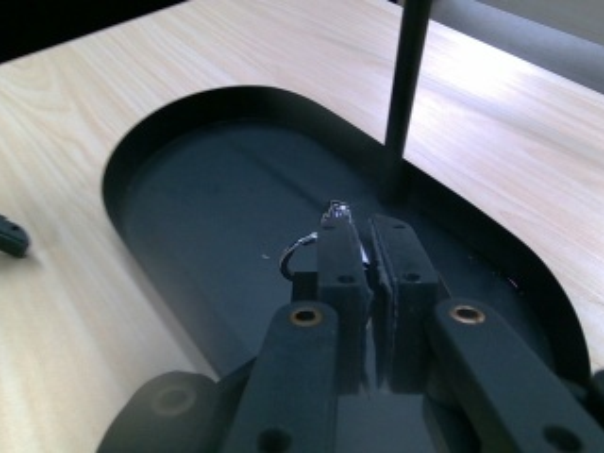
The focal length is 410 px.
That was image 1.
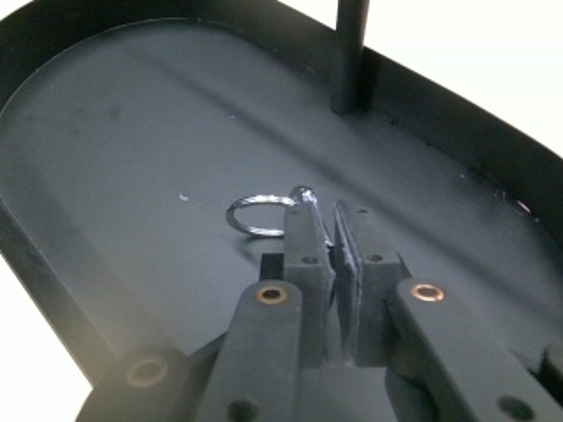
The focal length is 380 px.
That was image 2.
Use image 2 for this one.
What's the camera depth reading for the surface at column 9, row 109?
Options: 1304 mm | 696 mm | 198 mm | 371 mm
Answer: 198 mm
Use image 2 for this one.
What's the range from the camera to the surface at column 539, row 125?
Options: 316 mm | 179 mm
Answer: 179 mm
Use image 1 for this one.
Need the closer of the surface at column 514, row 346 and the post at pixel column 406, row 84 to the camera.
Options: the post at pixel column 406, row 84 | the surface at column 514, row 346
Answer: the surface at column 514, row 346
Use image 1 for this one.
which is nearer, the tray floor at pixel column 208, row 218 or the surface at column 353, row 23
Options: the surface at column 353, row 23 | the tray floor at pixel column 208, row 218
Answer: the tray floor at pixel column 208, row 218
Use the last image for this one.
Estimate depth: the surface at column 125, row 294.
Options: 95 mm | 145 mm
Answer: 145 mm
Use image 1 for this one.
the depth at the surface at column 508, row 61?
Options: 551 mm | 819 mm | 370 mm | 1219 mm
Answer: 370 mm
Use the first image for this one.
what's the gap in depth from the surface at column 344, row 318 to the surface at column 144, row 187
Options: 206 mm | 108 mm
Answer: 206 mm
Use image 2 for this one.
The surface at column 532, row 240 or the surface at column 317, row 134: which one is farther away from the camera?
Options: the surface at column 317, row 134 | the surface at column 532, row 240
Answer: the surface at column 317, row 134
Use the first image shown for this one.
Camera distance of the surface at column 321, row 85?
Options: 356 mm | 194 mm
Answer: 356 mm
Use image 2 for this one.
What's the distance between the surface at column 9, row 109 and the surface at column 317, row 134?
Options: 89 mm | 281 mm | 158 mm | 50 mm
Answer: 158 mm
